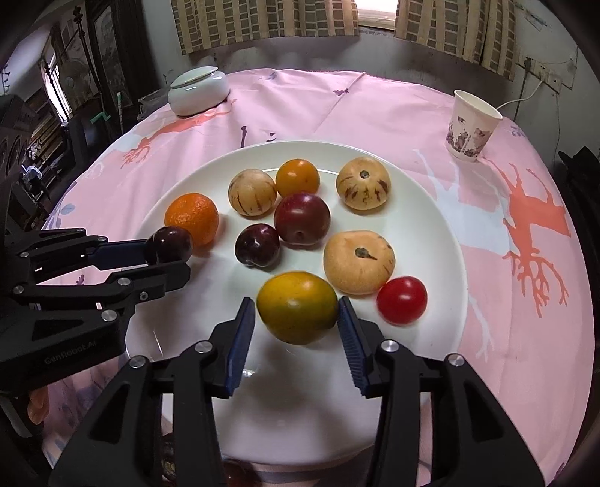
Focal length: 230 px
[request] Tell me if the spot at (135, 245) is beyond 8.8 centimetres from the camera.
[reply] yes
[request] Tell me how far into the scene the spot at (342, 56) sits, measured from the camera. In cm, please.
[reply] Around 72.3 centimetres.
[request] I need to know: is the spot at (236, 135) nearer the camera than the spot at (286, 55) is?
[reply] yes
